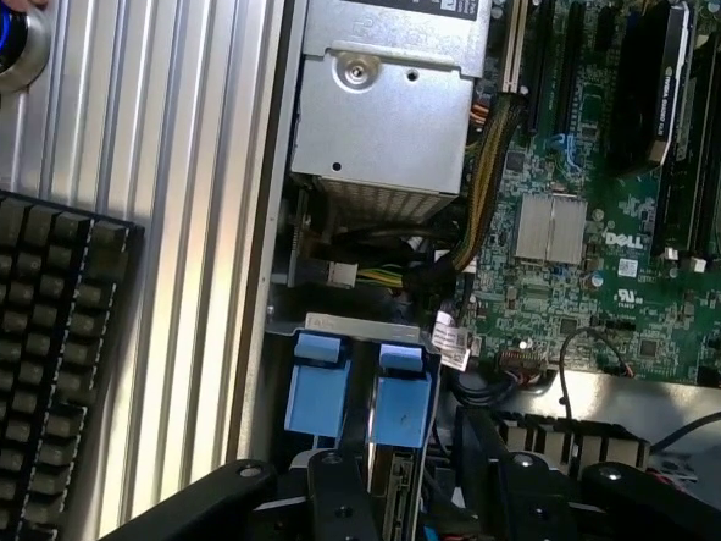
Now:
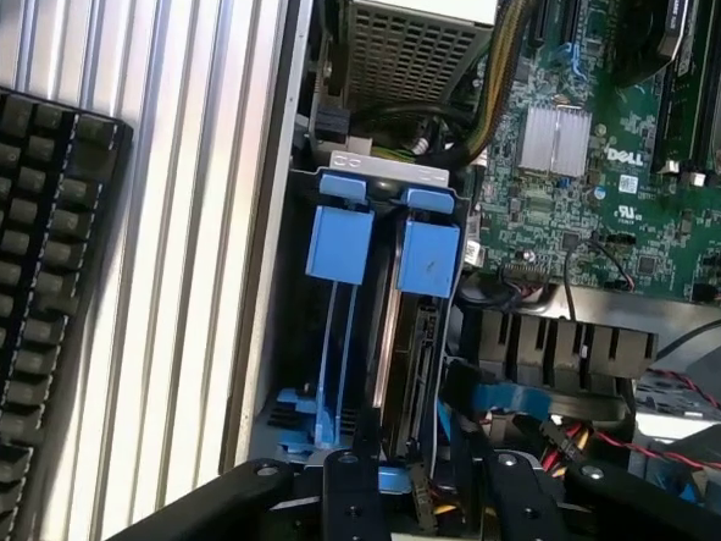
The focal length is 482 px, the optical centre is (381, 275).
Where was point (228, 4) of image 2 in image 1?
[231, 103]
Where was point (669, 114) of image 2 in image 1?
[668, 198]
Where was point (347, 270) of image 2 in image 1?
[323, 424]
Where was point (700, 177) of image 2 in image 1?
[701, 263]
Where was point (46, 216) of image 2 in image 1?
[66, 316]
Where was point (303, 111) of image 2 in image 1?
[281, 269]
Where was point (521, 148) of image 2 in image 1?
[516, 237]
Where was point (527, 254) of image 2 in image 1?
[524, 343]
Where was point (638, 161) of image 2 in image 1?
[638, 244]
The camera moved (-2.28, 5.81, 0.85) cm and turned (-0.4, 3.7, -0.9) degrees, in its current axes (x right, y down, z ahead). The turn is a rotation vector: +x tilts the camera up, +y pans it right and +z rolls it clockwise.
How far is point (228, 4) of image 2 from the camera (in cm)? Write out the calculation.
Same point in image 1: (231, 103)
Lens distortion: small
Corrected for the turn = (231, 103) rotated by (0.4, -3.7, 0.9) degrees = (199, 93)
Parallax in y = 93 − 4 = 89 px
Pixels from centre = 93 − 275 = -182 px
Depth = (focal length × move down − pixels from centre × move ahead) / parallax = (482 × 5.81 − (-182) × 0.85) / 89 = (2800.42 − (-154.7)) / 89 = 2955.12 / 89 = 33.2 cm
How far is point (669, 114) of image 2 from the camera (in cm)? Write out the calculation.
Same point in image 1: (668, 198)
Lens distortion: small
Corrected for the turn = (668, 198) rotated by (0.4, -3.7, 0.9) degrees = (629, 201)
Parallax in y = 201 − 114 = 87 px
Pixels from centre = 201 − 275 = -74 px
Depth = (focal length × move down − pixels from centre × move ahead) / parallax = (482 × 5.81 − (-74) × 0.85) / 87 = (2800.42 − (-62.9)) / 87 = 2863.32 / 87 = 32.9 cm
